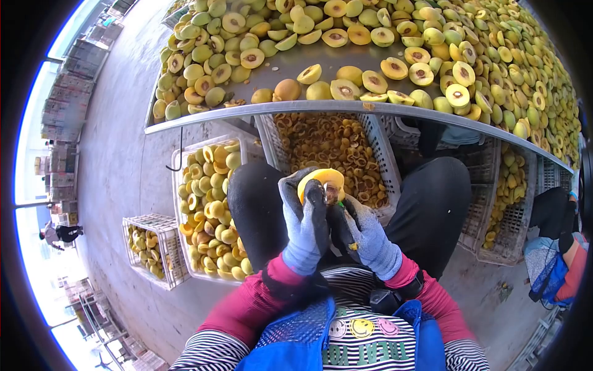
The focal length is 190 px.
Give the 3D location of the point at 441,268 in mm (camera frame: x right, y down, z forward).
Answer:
(285, 163, 294)

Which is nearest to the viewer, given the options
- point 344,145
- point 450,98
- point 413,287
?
point 413,287

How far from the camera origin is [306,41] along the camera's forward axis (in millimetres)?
360

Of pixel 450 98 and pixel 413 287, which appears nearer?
pixel 413 287

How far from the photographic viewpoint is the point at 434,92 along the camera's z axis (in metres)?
0.356

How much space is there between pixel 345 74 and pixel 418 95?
0.163 m

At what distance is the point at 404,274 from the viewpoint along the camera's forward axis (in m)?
0.238

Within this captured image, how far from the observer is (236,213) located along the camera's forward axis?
14.10 inches

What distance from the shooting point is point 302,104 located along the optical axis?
1.113 ft

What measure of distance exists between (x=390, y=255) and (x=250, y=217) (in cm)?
25.5

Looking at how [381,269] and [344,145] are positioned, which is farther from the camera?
[344,145]

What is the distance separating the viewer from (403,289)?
0.239 meters

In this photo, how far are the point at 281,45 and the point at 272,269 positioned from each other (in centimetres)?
48.1

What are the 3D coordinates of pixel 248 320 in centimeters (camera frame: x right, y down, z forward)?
(-9.5, 22.0, 25.4)

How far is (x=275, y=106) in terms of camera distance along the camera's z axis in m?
0.350

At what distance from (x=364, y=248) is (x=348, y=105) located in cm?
25.1

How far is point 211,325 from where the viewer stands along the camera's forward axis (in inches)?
8.57

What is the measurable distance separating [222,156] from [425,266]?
0.651 m

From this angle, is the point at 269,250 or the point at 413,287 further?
the point at 269,250

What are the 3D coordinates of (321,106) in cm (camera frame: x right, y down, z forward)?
(3.0, -15.8, 33.1)

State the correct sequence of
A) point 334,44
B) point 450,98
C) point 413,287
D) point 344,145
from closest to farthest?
point 413,287 < point 450,98 < point 334,44 < point 344,145

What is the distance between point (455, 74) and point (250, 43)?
51.3cm

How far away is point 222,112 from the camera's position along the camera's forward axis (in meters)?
0.368
